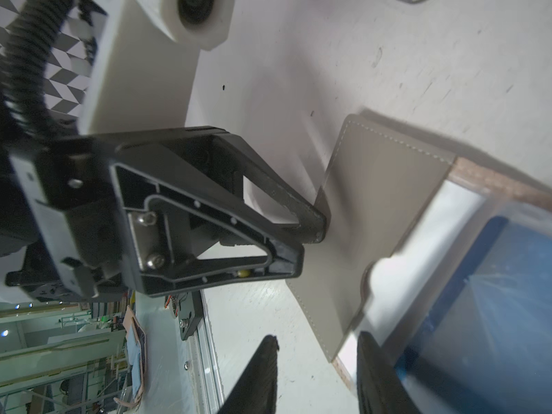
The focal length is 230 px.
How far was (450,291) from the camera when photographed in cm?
6.9

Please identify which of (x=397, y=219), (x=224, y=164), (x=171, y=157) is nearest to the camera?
(x=397, y=219)

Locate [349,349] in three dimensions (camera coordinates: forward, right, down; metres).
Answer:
(0.104, 0.035, 0.063)

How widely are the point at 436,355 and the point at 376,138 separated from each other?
82 mm

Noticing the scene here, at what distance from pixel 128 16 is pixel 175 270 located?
0.099 meters

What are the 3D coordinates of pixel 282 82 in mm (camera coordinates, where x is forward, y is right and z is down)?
(172, 7, -84)

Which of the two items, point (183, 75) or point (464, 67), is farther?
point (183, 75)

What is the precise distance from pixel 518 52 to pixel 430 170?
39 mm

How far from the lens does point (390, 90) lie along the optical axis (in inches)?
3.79

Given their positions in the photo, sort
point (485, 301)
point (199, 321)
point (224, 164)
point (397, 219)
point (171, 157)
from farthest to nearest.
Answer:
point (199, 321)
point (224, 164)
point (171, 157)
point (397, 219)
point (485, 301)

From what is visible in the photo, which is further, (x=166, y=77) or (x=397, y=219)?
(x=166, y=77)

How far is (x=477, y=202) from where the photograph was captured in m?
0.066

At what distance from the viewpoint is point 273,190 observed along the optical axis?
0.412ft

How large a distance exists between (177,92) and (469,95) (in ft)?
0.431

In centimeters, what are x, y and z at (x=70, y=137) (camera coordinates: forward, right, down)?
(10.4, -7.9, -2.5)

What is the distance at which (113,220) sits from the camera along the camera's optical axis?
4.45 inches

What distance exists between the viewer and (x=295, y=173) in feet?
0.497

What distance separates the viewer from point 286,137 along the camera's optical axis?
0.162 meters

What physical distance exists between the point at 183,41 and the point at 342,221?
99mm

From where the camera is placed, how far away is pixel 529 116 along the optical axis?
58mm

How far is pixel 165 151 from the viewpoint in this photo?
0.362 feet

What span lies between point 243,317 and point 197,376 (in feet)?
0.482

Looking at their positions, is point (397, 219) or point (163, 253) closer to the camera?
point (397, 219)
